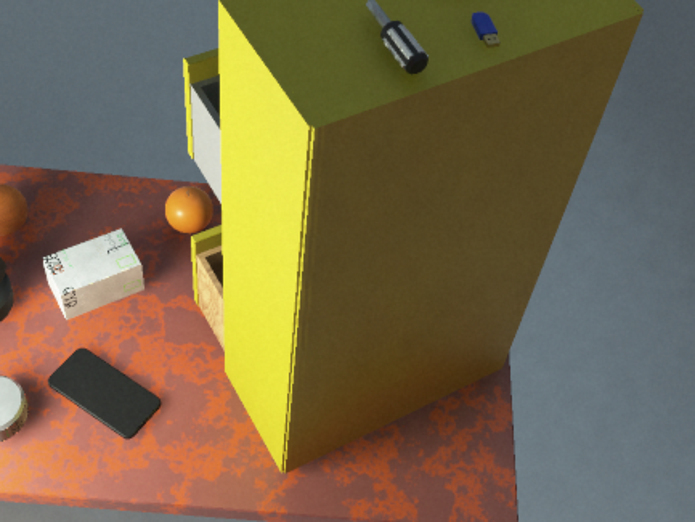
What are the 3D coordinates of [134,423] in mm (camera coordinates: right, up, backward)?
(-278, -211, -1369)

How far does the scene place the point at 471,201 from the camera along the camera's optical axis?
41.58 inches

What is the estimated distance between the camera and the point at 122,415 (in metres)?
1.37

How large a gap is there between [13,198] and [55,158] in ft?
3.65

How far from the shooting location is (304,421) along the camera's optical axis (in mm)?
1259

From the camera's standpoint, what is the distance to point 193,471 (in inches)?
52.97

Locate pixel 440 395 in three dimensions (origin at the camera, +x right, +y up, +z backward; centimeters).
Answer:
(12.8, -18.4, -143.1)

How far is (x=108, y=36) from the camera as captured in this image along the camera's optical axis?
284.1 cm

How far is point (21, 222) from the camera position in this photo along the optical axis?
1513mm

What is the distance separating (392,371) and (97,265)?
45.0cm

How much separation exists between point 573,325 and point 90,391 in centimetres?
133.5

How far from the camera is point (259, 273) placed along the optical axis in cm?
111.1

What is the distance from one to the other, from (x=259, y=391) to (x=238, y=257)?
0.22 m

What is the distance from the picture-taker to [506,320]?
4.419 ft

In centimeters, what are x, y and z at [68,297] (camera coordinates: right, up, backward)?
(-37.9, -5.0, -142.3)

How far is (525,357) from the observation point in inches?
92.39
